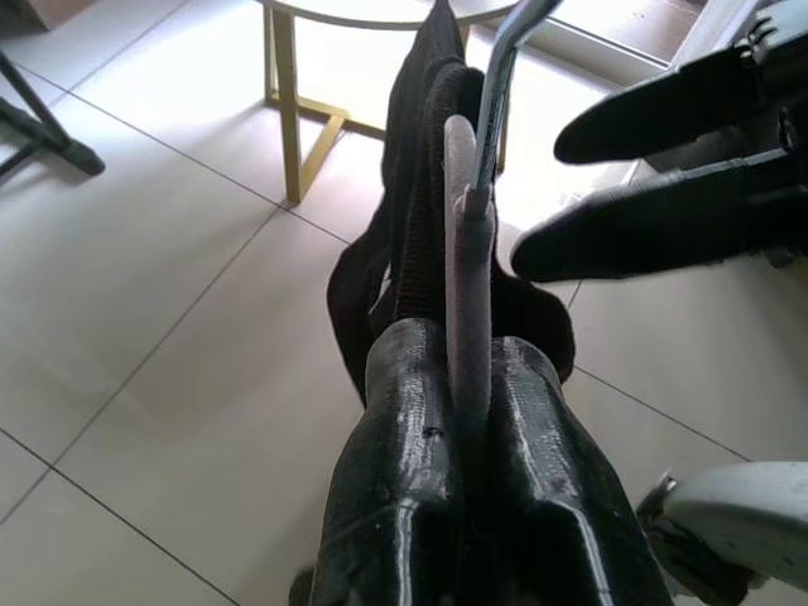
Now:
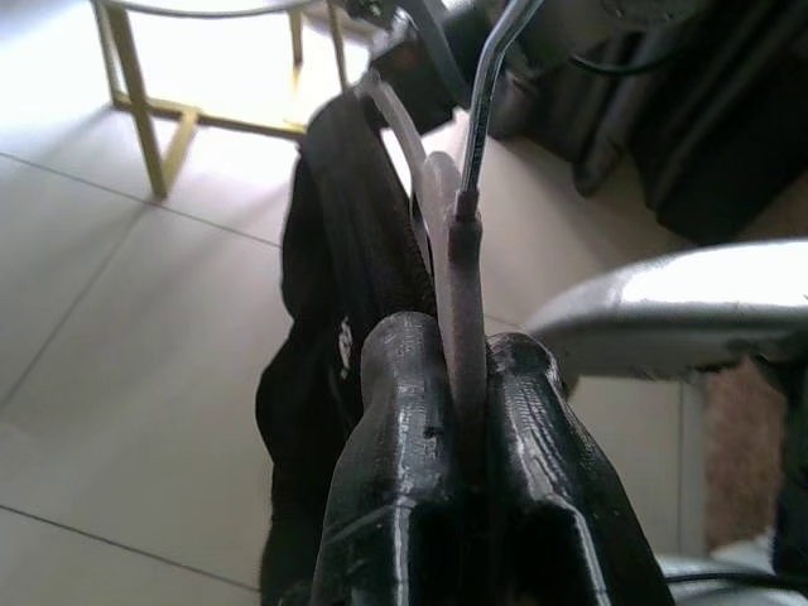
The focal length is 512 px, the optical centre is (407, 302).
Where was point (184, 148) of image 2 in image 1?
[325, 153]
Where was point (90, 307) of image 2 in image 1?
[207, 308]
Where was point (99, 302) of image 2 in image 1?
[216, 305]
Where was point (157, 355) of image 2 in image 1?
[261, 372]
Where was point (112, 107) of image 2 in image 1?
[265, 105]
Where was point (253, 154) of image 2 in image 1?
hidden
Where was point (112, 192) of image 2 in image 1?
[248, 191]
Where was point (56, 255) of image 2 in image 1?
[186, 249]
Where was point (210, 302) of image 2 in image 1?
[323, 325]
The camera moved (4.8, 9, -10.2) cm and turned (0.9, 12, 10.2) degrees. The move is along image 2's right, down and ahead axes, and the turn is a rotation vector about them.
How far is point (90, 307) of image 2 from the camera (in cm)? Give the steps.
In image 1: (207, 308)
Lens distortion: small
With the camera's turn undone = (207, 308) rotated by (-0.9, -12, -10.2) degrees = (76, 367)
Disparity in y = 367 − 307 = 60 px
Pixels from centre = 367 − 302 = 65 px
Depth = (focal length × move down − pixels from centre × move ahead) / disparity = (512 × 9 − 65 × (-10.2)) / 60 = (4608 − (-663)) / 60 = 5271 / 60 = 87.8 cm
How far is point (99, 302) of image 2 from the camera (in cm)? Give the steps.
In image 1: (216, 305)
Lens distortion: small
With the camera's turn undone = (216, 305) rotated by (-0.9, -12, -10.2) degrees = (87, 362)
Disparity in y = 362 − 302 = 60 px
Pixels from centre = 362 − 302 = 60 px
Depth = (focal length × move down − pixels from centre × move ahead) / disparity = (512 × 9 − 60 × (-10.2)) / 60 = (4608 − (-612)) / 60 = 5220 / 60 = 87.0 cm
